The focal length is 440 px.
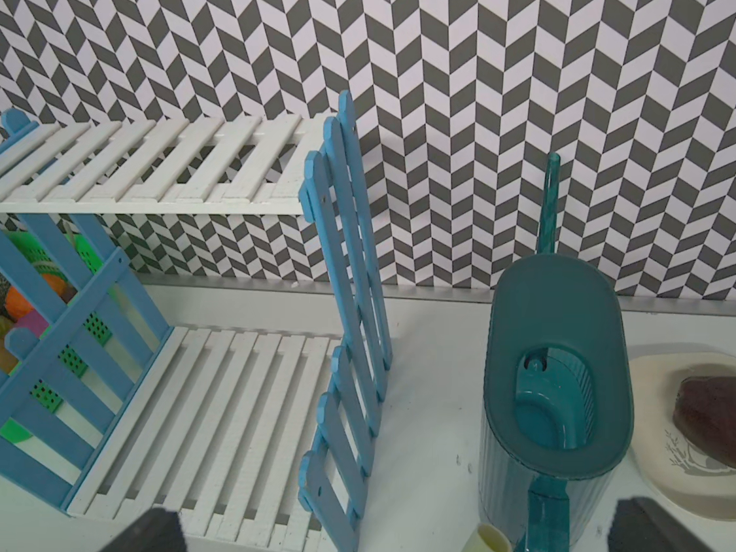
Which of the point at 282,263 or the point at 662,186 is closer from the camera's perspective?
the point at 662,186

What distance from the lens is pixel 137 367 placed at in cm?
52.4

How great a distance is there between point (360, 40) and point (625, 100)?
24.0 centimetres

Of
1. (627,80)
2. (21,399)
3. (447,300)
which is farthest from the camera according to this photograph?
(447,300)

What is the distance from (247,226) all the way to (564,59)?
0.396 meters

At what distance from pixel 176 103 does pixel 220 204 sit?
270 mm

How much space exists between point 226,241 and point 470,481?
0.406m

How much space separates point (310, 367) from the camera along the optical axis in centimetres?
49.8

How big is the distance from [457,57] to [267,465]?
402 mm

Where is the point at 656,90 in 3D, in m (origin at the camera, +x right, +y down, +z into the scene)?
(0.247, -0.150, 0.384)

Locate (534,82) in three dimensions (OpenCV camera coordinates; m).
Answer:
(0.149, -0.163, 0.397)

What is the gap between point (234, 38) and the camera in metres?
0.410

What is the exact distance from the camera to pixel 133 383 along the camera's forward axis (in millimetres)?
480

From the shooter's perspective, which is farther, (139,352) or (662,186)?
(139,352)

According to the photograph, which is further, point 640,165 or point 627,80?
point 640,165

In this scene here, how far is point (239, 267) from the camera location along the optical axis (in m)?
0.630

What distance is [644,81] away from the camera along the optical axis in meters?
0.381

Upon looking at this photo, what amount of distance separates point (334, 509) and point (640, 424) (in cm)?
30.5

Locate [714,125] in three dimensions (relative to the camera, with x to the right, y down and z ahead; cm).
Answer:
(30.4, -12.5, 39.5)

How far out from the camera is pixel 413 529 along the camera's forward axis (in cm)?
39.5

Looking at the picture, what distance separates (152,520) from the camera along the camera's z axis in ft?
0.297

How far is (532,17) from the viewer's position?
362 mm

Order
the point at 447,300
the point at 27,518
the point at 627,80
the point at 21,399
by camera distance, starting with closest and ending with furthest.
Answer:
1. the point at 21,399
2. the point at 627,80
3. the point at 27,518
4. the point at 447,300
